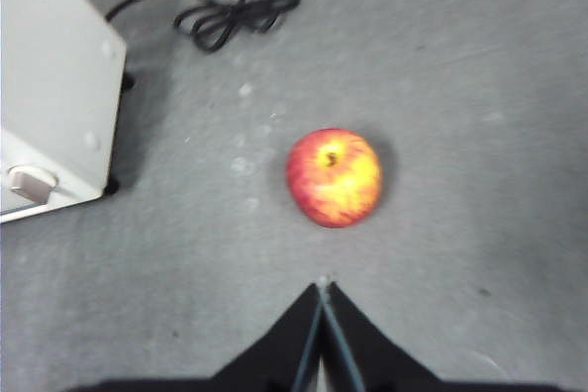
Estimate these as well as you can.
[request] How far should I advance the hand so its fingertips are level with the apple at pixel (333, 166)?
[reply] The apple at pixel (333, 166) is 21.0 cm ahead.
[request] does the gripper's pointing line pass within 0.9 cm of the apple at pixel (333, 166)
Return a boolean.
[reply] false
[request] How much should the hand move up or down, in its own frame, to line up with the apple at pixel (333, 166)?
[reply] Move 2.1 cm down.
